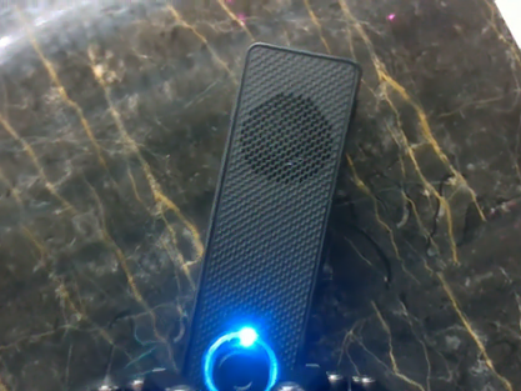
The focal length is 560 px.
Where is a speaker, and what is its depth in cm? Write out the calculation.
Location: (295, 101)
Opposite edges: (238, 366), (305, 52)
Apparent span = sqrt((305 - 238)^2 + (366 - 52)^2) = 321 px
Real span: about 15.2 cm
Depth = focal length * real span / apparent span = 560 * 15.2 / 321 = 26.5 cm
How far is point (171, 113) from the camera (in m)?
0.330
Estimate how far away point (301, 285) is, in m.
0.272
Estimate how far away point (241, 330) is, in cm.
27.3
